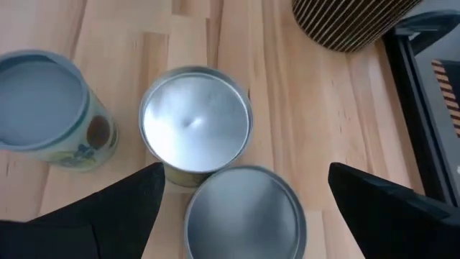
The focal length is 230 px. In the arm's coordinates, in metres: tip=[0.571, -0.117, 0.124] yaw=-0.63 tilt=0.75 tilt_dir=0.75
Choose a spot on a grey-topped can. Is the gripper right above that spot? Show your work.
Grey-topped can: at (245, 224)
Spot straight below the gripper: (237, 180)
Error right in the picture ≈ 0.005 m
Error up in the picture ≈ -0.024 m
Picture right, in the arm's axes = (cos(yaw), sin(yaw)) = (cos(-0.63), sin(-0.63)) = (0.808, -0.589)
Picture up, in the arm's axes = (-sin(yaw), cos(yaw)) = (0.589, 0.808)
Move = error right × picture right + error up × picture up = 0.005 × (0.808, -0.589) + (-0.024) × (0.589, 0.808) = (-0.010, -0.022) m
Goal = tip + move = (0.571, -0.117) + (-0.010, -0.022) = (0.561, -0.139) m
Distance to move = √((-0.010)² + (-0.022)²) = 0.024 m
Lined up (within 0.02 m)? 0.024 ≥ 0.02, so no
